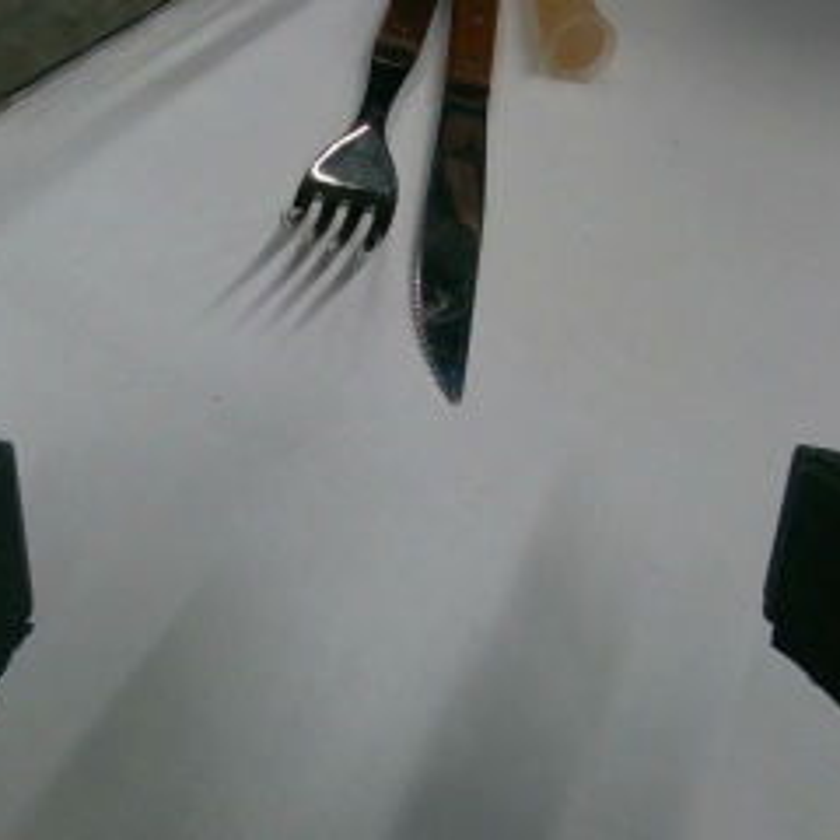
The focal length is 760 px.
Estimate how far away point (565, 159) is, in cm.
20.7
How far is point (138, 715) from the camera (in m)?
0.112
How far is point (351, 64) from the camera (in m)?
0.222
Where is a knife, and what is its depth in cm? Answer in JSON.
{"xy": [446, 278], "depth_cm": 17.3}
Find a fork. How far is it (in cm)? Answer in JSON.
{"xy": [351, 173], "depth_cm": 19.0}
